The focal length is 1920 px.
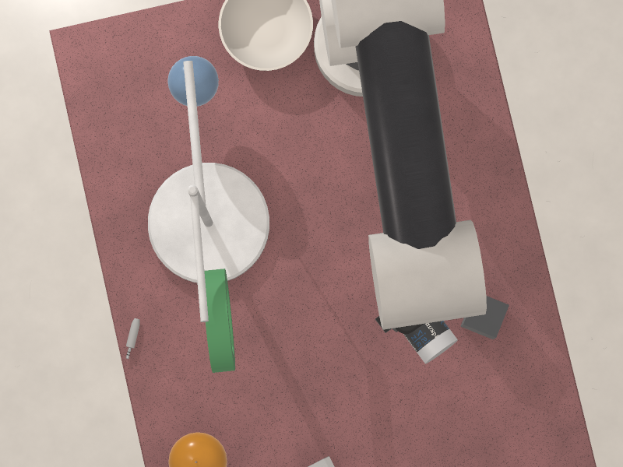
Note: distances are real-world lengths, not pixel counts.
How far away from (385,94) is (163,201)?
0.54 meters

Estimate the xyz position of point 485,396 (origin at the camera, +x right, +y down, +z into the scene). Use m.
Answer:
(0.209, 0.196, 2.301)

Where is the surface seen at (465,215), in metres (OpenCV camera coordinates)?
(0.186, -0.021, 2.324)

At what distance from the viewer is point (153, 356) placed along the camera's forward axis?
2306 millimetres

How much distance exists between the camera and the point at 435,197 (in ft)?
6.06

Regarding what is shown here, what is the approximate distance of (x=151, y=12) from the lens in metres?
2.35

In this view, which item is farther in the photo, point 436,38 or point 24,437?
point 24,437

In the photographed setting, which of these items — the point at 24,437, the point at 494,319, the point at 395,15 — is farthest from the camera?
the point at 24,437

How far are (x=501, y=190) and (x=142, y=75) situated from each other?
45.8 cm

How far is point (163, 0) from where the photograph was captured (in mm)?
3040

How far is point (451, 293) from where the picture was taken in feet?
6.05

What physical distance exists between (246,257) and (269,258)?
0.102 ft

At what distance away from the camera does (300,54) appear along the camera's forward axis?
2.31m

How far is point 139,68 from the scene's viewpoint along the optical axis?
2.34 meters

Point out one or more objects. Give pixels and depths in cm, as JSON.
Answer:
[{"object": "cube", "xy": [488, 321], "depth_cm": 226.8}, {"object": "plug", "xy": [132, 335], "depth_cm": 229.8}]

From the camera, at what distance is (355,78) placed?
7.565ft

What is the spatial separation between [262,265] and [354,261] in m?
0.11

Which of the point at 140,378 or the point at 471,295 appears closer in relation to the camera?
the point at 471,295
